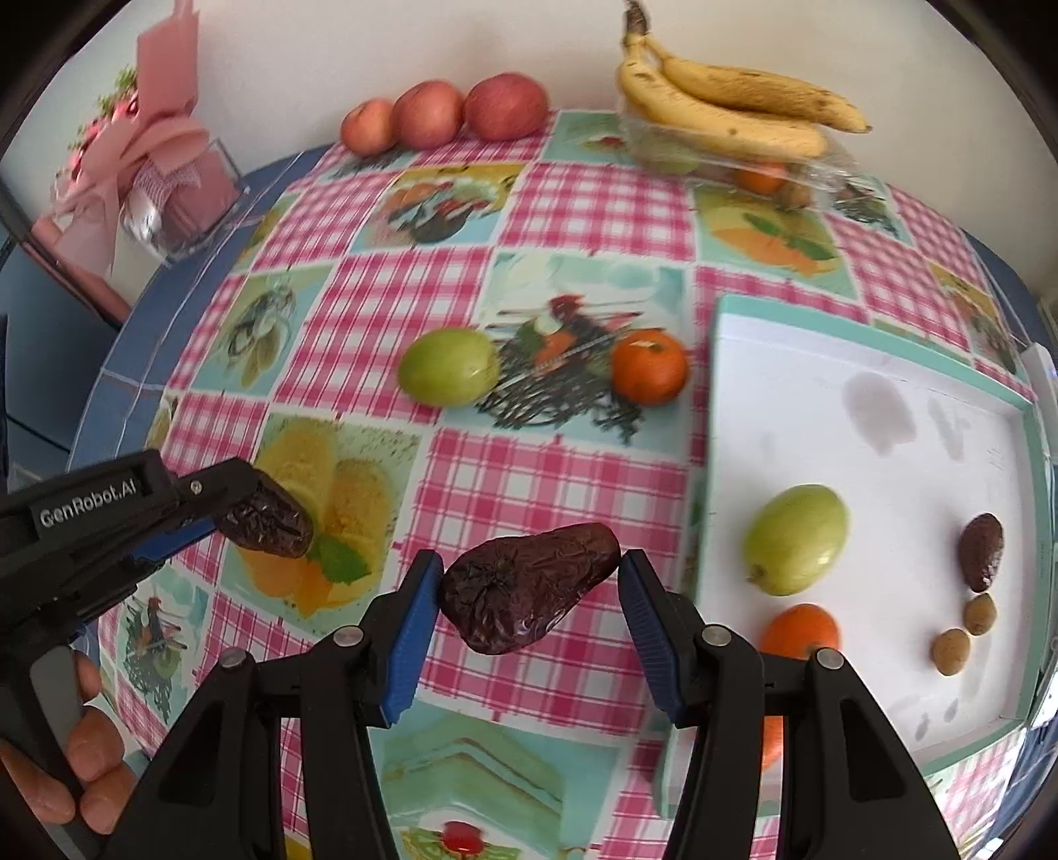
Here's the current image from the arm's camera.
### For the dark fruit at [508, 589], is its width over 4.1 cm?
No.

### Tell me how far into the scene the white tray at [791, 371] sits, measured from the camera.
17.4 cm.

